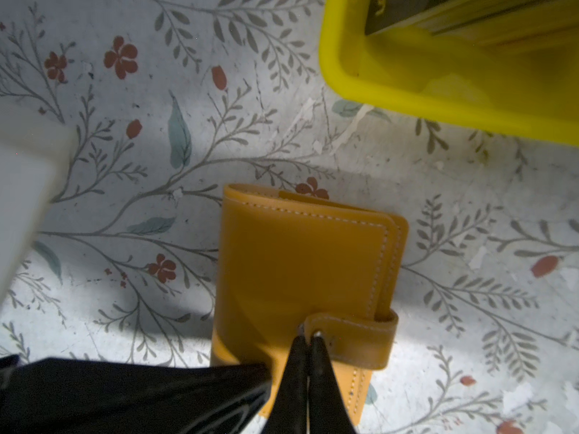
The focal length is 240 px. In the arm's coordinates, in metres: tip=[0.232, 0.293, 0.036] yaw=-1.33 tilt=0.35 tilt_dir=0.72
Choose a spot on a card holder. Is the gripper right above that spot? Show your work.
Card holder: pixel (298, 270)
Where the gripper would land: (317, 312)
Error right in the picture: about -0.004 m
Error up in the picture: about 0.028 m
Picture right, in the arm's axes = (cos(yaw), sin(yaw)) = (cos(-1.33), sin(-1.33)) = (0.238, -0.971)
Picture up, in the arm's axes = (-sin(yaw), cos(yaw)) = (0.971, 0.238)
Move = error right * picture right + error up * picture up = -0.004 * (0.238, -0.971) + 0.028 * (0.971, 0.238) = (0.026, 0.011) m
New position = tip + move = (0.232, 0.293) + (0.026, 0.011) = (0.258, 0.304) m
Distance to move = sqrt(0.026^2 + 0.011^2) = 0.028 m
Lined up (within 0.02 m)? 0.028 >= 0.02, so no
